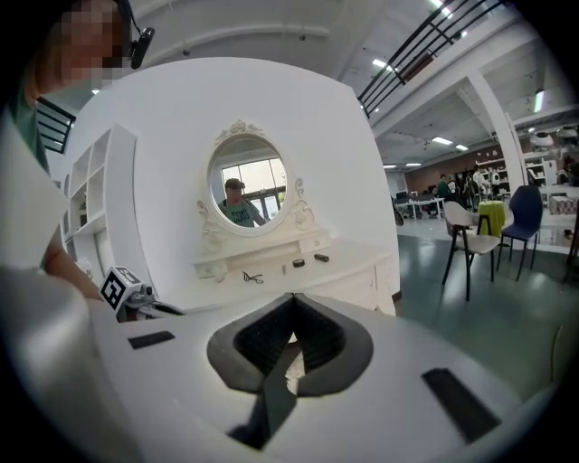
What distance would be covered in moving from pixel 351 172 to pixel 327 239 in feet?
1.683

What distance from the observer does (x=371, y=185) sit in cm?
89.0

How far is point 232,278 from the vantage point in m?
0.547

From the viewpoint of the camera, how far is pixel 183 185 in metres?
0.692

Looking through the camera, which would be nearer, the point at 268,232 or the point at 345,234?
the point at 268,232

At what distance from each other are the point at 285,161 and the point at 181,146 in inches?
27.62

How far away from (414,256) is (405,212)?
4341 millimetres

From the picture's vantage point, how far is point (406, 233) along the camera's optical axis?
2.912 m

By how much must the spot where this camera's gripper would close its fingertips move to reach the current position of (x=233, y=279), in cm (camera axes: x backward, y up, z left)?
(-42.4, -16.4, 23.4)

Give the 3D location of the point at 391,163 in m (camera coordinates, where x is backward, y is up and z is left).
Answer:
(-4.362, 2.532, -3.886)

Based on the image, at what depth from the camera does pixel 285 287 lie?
0.395m

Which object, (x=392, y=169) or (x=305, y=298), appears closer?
(x=305, y=298)

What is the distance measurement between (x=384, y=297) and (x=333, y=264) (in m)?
0.271

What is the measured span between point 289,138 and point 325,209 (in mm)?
500

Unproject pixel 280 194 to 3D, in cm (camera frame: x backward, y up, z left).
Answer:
(-80.9, 20.0, 6.4)

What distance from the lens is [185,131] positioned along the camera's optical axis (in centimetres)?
66.6

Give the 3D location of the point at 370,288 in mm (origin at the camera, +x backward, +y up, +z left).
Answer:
(-430, -219, -284)

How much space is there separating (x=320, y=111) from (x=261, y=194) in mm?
758

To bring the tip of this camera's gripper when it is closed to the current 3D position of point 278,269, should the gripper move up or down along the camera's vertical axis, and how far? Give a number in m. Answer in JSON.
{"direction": "down", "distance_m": 0.118}

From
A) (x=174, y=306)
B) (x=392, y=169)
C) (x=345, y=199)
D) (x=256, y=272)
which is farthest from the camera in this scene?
(x=392, y=169)

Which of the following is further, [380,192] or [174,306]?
[380,192]

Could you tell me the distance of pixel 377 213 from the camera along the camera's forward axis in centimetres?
90.5

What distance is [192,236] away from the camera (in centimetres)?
71.5

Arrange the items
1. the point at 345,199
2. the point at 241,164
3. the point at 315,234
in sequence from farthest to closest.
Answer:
the point at 345,199 → the point at 241,164 → the point at 315,234

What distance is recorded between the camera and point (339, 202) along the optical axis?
839 mm

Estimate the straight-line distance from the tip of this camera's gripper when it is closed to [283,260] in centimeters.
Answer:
55.3

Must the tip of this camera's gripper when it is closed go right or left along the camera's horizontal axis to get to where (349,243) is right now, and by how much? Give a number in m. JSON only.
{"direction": "right", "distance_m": 0.302}
